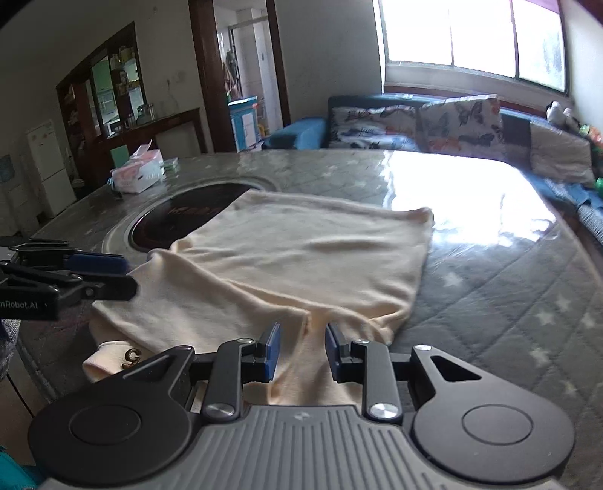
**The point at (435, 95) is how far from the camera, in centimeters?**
185.4

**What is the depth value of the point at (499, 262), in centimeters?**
24.2

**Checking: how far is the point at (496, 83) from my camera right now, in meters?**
1.715

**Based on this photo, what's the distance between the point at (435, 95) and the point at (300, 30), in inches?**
48.3

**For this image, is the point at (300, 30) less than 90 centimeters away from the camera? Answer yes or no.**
No

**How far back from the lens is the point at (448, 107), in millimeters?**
1475

